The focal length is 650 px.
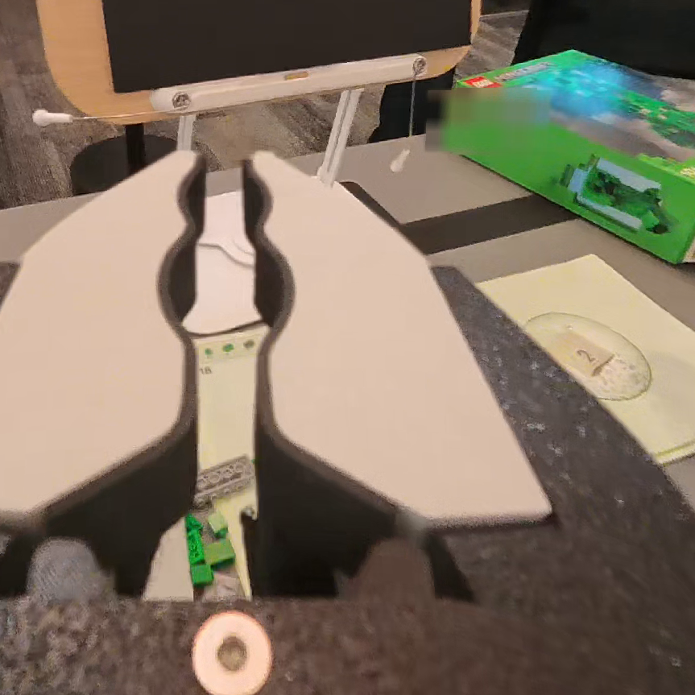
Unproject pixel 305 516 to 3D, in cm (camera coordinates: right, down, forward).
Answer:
(-0.6, 1.8, 7.9)

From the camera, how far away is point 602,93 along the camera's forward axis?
70.0 cm

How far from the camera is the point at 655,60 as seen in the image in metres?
1.51

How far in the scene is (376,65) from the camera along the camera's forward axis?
45.2cm

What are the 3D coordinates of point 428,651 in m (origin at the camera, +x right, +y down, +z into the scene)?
(0.005, 0.022, 0.058)

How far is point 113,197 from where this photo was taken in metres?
0.10

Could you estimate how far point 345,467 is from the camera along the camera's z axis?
73 millimetres

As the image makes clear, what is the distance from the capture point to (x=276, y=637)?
0.187ft

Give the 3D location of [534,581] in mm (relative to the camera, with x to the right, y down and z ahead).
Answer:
(15, 19, 68)

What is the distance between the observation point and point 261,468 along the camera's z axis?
0.263 feet

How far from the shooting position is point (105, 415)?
0.07m

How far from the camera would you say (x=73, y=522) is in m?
0.07
